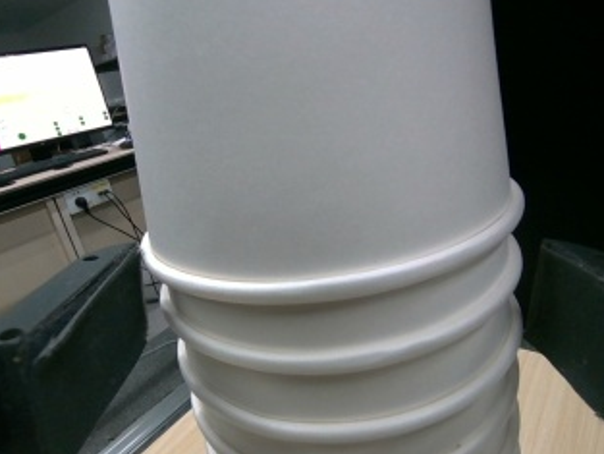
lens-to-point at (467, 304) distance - 6.6 cm
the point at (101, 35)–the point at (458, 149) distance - 585.3 cm
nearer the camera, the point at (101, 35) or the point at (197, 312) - the point at (197, 312)
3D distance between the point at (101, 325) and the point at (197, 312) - 2.0 cm
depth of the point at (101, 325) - 7.6 cm
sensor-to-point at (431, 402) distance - 6.7 cm
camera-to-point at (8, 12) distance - 469.4 cm
